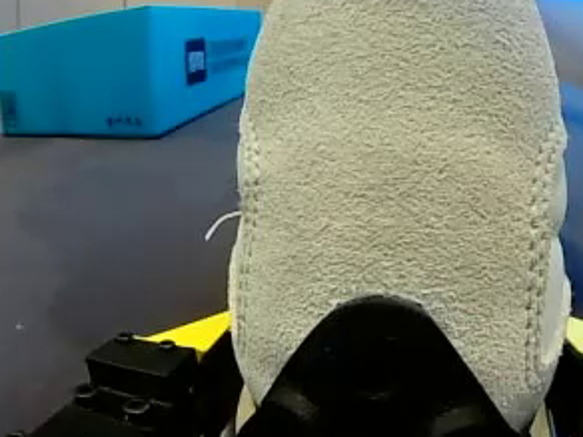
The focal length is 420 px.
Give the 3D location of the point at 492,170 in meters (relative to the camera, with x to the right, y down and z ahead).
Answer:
(0.036, -0.008, 0.070)

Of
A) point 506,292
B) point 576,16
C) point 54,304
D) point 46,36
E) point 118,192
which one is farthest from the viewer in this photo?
point 576,16

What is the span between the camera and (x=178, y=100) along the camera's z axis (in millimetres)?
472

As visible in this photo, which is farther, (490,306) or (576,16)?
(576,16)

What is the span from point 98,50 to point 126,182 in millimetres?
197

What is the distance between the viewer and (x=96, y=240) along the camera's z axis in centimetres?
23.5

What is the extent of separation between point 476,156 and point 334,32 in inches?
1.42

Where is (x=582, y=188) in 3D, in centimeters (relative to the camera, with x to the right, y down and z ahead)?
(20.9, -1.6, 25.5)

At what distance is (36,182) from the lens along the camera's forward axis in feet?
1.09

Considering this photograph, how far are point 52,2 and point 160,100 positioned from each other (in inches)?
75.41

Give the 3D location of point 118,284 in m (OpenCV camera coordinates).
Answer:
(-0.086, 0.034, 0.196)

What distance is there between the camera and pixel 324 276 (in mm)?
78

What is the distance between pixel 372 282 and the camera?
0.07 meters

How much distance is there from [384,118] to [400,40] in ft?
0.05

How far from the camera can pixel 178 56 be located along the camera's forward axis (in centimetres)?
45.5

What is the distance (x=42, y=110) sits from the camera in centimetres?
46.9

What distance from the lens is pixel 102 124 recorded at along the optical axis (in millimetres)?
449

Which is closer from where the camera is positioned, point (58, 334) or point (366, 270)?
point (366, 270)

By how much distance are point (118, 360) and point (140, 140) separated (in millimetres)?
388

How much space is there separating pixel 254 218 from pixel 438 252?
0.118ft

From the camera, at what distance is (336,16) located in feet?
0.25

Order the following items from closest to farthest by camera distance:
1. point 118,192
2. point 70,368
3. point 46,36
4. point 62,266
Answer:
point 70,368, point 62,266, point 118,192, point 46,36
